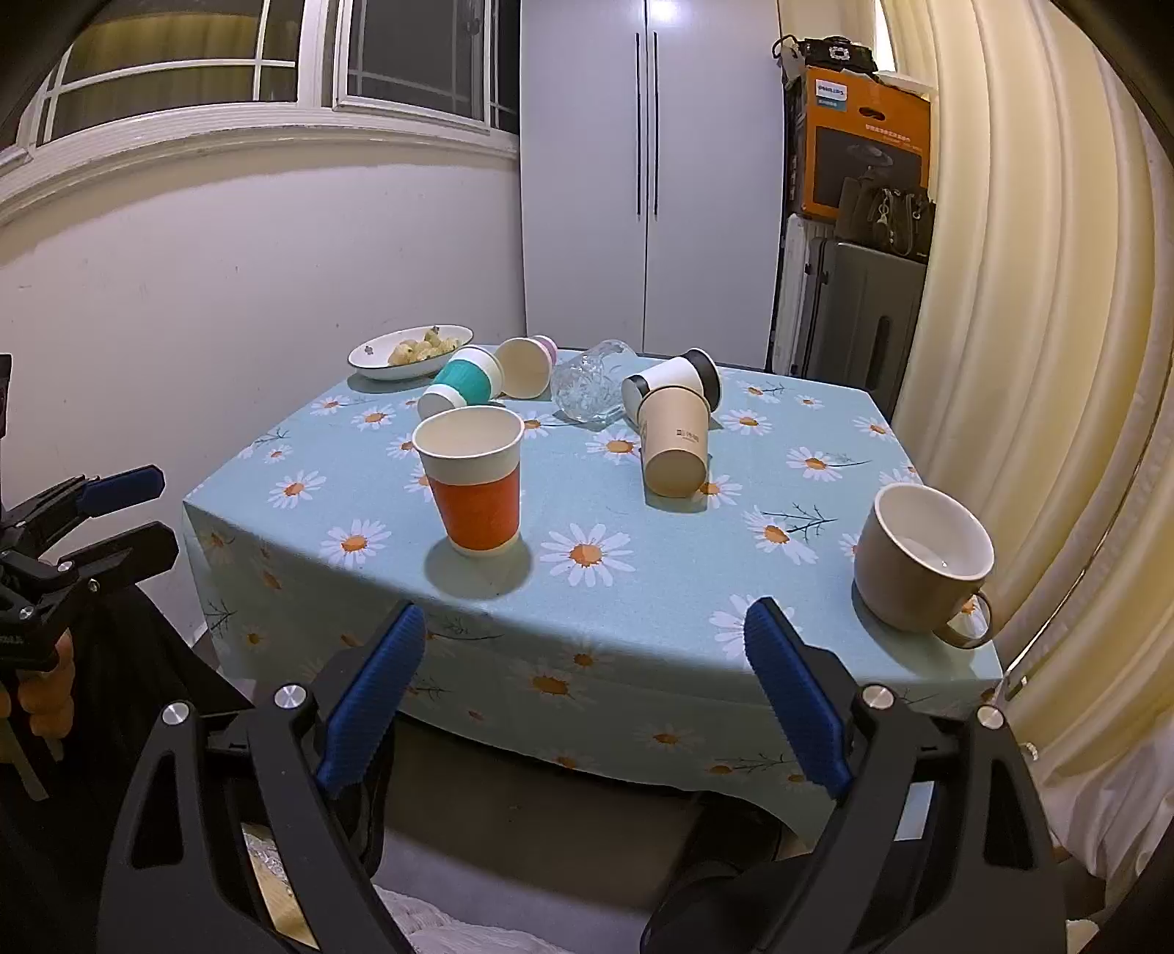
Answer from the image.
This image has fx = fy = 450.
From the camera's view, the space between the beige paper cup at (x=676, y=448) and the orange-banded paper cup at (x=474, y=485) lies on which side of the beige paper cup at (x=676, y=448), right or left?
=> left
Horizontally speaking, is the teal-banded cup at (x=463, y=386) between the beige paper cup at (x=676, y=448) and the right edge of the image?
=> no
